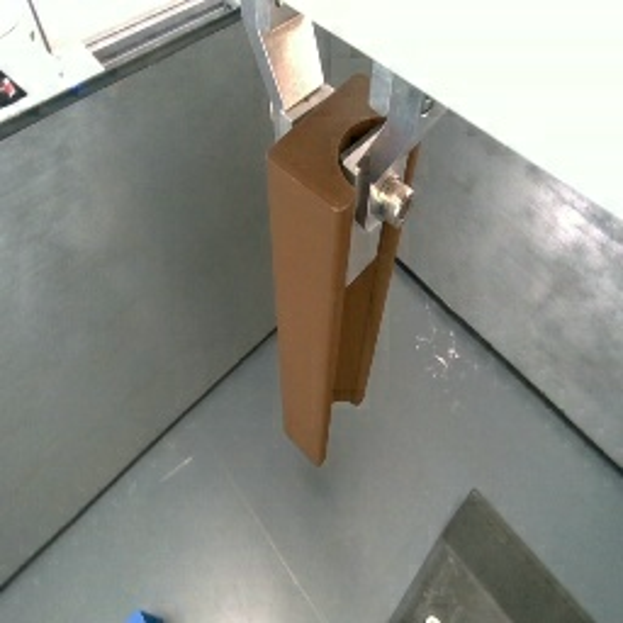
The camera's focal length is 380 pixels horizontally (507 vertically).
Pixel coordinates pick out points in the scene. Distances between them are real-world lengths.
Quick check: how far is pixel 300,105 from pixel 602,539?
Roughly 35.5 cm.
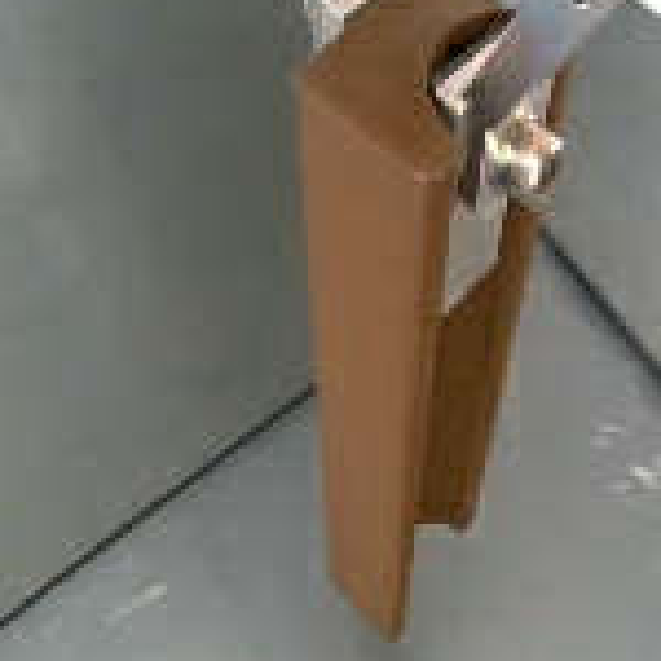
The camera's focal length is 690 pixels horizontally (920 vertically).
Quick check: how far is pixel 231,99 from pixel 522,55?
Roughly 24.6 cm.
